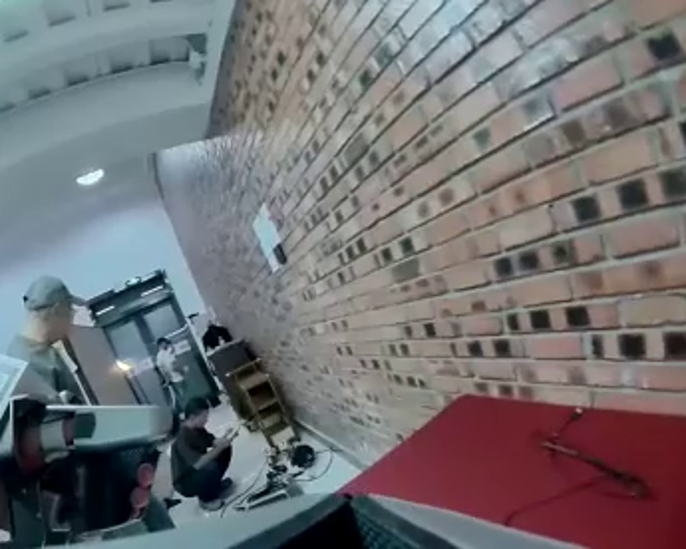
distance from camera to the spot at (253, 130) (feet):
5
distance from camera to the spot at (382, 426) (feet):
4
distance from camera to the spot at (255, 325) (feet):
9
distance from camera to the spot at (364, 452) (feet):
5
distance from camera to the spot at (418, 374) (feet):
3
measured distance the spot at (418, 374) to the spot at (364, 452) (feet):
3
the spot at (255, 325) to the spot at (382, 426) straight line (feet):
6
